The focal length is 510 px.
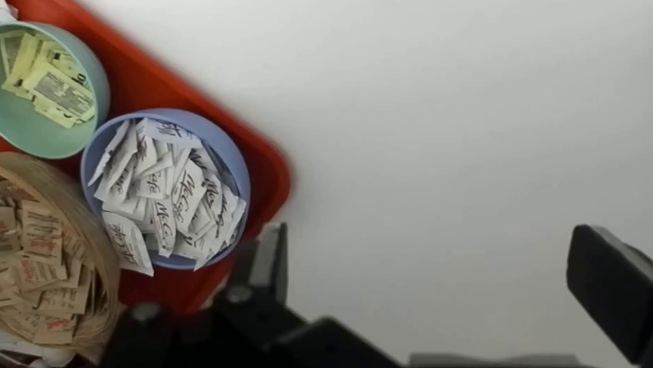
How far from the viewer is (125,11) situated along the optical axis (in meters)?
0.451

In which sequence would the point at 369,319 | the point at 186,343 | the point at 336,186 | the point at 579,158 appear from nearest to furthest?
the point at 186,343 < the point at 579,158 < the point at 336,186 < the point at 369,319

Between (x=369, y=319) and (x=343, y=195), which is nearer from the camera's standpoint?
(x=343, y=195)

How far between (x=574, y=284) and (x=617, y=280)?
0.025m

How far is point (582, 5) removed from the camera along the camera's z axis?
0.379 m

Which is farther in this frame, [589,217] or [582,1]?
[589,217]

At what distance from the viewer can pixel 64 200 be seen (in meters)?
0.471

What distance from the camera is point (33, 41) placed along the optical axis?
46.0 centimetres

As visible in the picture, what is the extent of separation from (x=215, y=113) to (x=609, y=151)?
1.108 ft

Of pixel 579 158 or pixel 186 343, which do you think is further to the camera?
pixel 579 158

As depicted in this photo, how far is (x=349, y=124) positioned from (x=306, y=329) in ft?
1.209

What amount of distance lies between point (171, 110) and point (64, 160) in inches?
6.46

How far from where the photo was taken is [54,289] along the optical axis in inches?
20.47

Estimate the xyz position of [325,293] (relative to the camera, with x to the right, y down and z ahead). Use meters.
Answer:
(-0.001, 0.116, 0.544)

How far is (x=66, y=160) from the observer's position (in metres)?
0.531

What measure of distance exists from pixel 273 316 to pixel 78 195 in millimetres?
448

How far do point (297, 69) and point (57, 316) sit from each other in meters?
0.355

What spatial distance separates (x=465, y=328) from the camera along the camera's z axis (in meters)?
0.527

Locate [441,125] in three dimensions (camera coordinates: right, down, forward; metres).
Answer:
(0.098, -0.050, 0.440)

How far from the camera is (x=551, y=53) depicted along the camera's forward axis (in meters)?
0.397

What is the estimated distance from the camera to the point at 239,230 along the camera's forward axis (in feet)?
1.549

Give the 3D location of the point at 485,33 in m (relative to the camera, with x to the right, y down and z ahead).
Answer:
(0.124, -0.117, 0.401)

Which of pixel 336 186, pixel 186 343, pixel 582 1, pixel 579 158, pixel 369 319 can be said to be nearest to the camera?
pixel 186 343
